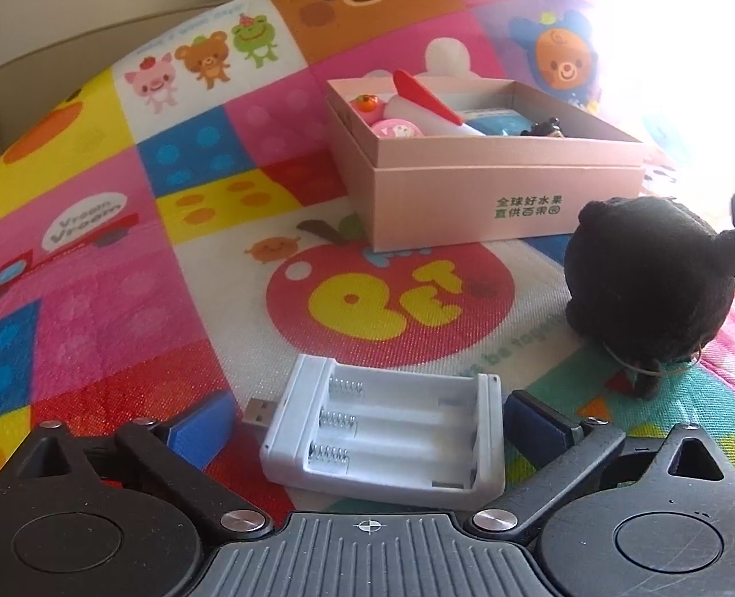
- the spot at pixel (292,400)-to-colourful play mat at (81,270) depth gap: 0.11 metres
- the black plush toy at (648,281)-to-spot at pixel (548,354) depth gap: 0.04 metres
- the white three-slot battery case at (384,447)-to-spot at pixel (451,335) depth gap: 0.06 metres
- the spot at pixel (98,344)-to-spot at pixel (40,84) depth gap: 0.61 metres
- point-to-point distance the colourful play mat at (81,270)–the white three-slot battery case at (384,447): 0.24 metres
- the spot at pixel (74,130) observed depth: 0.34 metres
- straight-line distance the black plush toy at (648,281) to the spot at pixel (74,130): 0.49 metres
